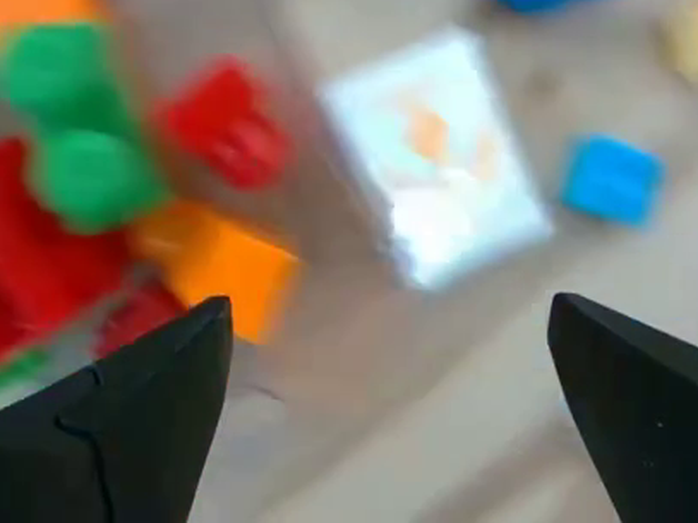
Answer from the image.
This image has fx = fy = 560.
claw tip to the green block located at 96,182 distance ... 10.0 cm
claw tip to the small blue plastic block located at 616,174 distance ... 17.2 cm
